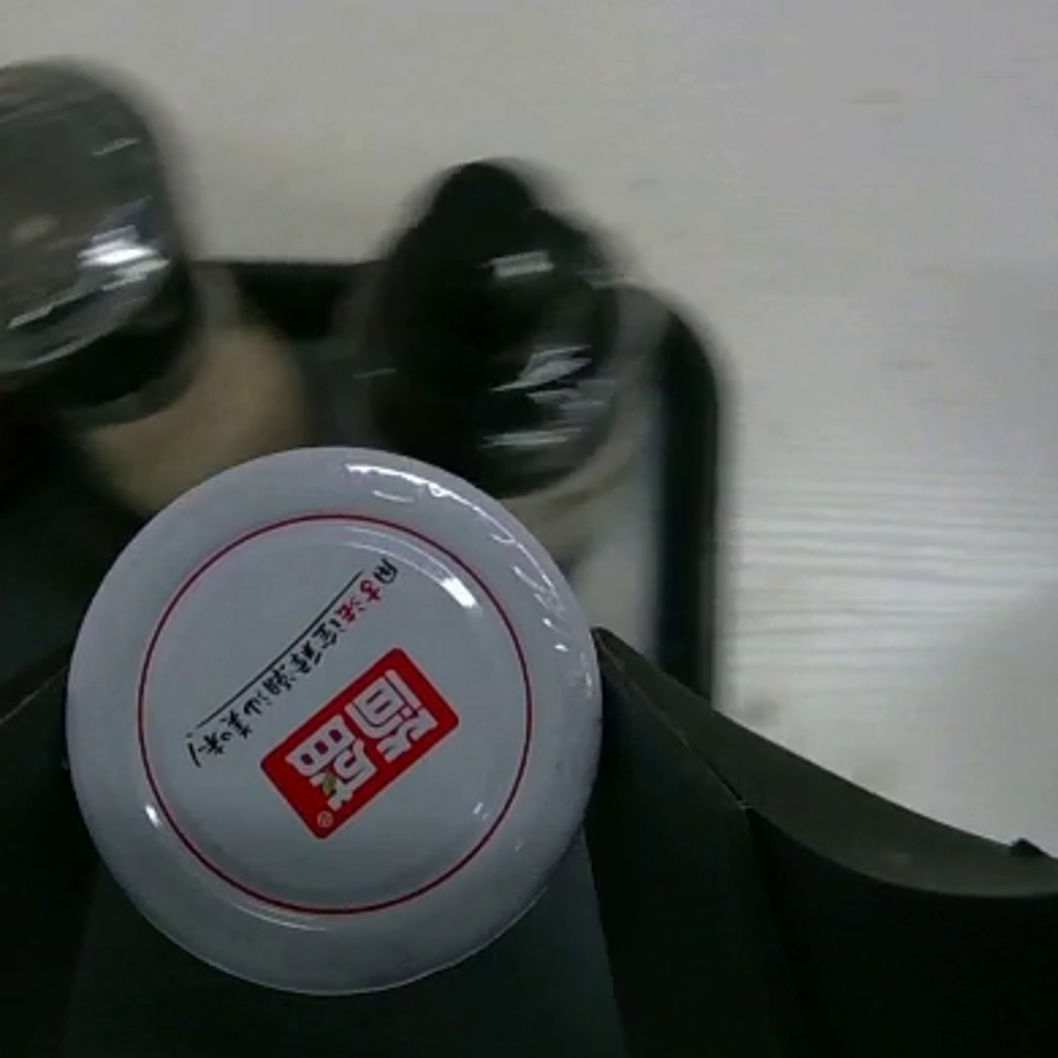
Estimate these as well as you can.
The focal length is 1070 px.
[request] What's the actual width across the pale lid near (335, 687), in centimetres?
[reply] 6.1
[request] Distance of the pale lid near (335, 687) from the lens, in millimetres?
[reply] 123
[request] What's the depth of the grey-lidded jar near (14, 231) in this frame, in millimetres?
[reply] 193
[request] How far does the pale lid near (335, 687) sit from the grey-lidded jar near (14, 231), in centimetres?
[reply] 11.7
